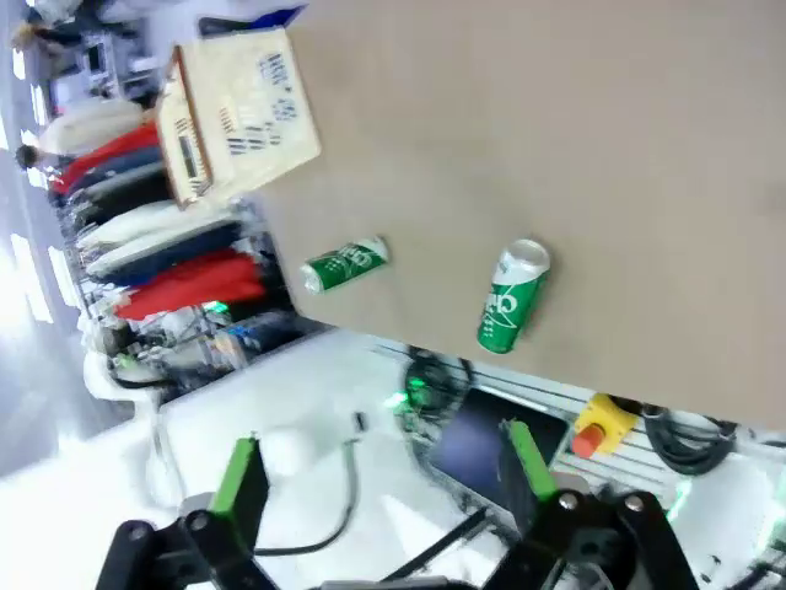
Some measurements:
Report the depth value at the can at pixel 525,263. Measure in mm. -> around 425 mm
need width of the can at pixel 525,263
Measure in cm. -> around 4.9 cm
